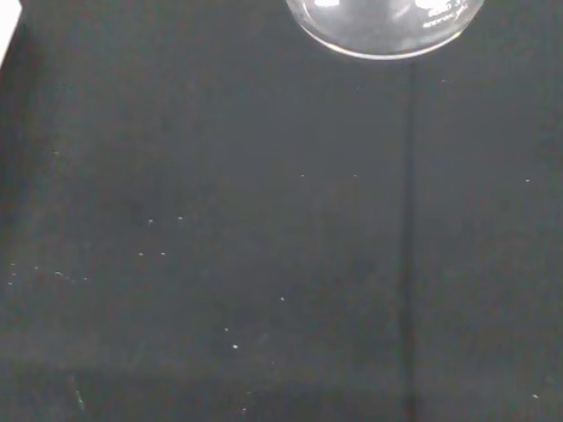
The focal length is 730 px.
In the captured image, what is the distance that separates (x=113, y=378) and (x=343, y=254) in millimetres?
133

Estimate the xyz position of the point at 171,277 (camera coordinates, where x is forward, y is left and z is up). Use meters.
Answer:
(0.382, 0.057, -0.035)

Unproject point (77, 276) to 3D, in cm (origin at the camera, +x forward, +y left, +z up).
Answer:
(38.1, 10.4, -3.4)

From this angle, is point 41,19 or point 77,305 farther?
point 41,19

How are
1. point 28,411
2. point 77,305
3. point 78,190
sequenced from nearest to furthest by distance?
point 28,411 → point 77,305 → point 78,190

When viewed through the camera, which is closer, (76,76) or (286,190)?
(286,190)

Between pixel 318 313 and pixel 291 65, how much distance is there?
0.548 ft

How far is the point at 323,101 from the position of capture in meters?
0.444

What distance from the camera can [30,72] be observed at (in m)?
0.449

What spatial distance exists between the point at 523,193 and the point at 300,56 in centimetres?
16.0

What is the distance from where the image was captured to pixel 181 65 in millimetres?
456

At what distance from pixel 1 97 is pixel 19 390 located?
17.9cm

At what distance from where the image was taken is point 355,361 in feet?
1.181

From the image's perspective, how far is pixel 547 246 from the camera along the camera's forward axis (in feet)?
1.301

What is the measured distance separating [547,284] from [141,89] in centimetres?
25.8

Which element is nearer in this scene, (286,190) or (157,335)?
(157,335)

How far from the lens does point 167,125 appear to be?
0.432 m

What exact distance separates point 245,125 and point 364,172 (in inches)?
2.98

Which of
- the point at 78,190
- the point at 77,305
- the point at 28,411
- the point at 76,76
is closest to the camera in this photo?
the point at 28,411

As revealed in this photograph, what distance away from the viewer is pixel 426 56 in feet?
1.525

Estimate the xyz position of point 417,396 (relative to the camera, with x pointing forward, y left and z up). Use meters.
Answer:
(0.352, -0.066, -0.090)

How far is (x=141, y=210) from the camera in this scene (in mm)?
402

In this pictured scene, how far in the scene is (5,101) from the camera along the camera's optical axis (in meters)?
0.438
